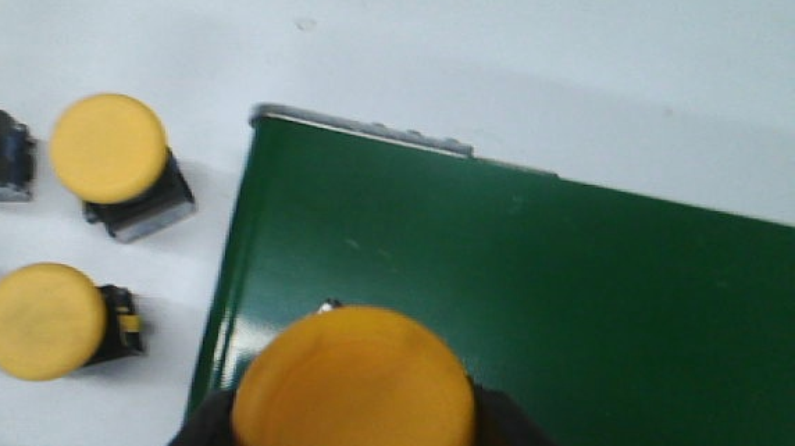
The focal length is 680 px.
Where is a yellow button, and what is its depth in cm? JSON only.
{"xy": [107, 141], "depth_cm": 23.0}
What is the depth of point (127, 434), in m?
0.29
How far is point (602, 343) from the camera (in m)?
0.24
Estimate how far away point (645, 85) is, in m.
0.34
